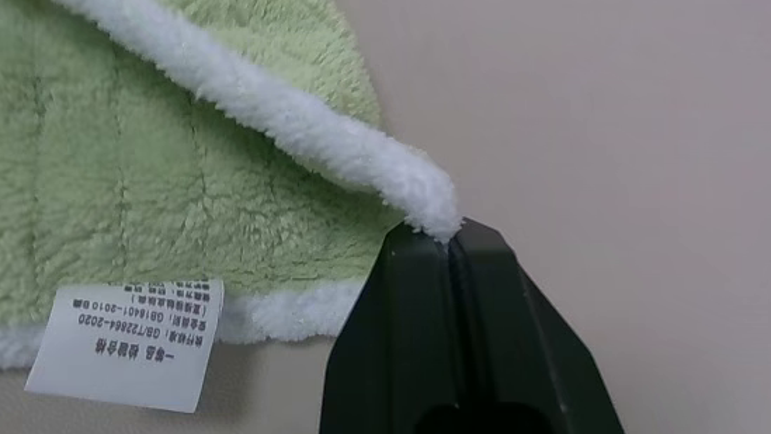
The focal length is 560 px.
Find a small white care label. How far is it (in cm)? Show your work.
Location: (124, 344)
Edges: (48, 325), (209, 347)
Apparent size = sqrt((209 - 48)^2 + (347 - 325)^2) = 162 px
Physical size ≈ 2.4 cm
Distance from the camera = focal length * physical size / apparent size = 560 * 2.4 / 162 = 8.3 cm
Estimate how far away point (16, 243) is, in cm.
8.5
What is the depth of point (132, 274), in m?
0.09
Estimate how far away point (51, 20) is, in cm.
9.1
